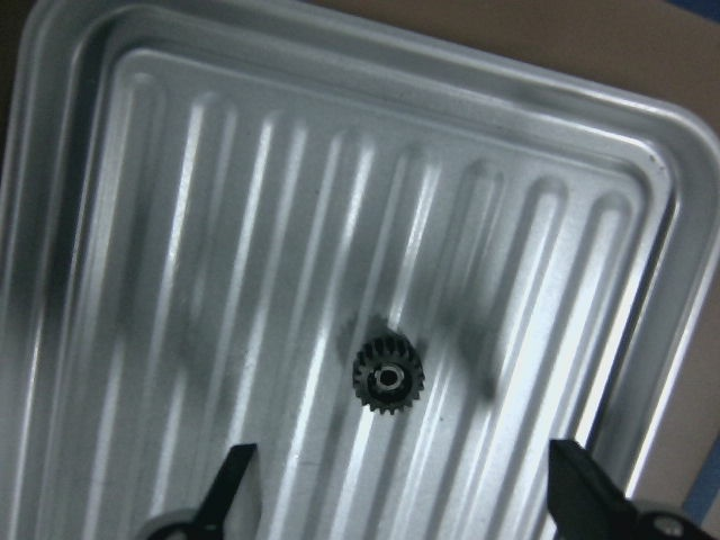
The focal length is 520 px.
(1) Is the tray at pixel (170, 169) leftward or rightward of the gripper?
Solution: left
(2) The small dark gear at pixel (388, 379): lateral and vertical shift needed to align the TCP?
Solution: 0.2 in to the left, 1.0 in up
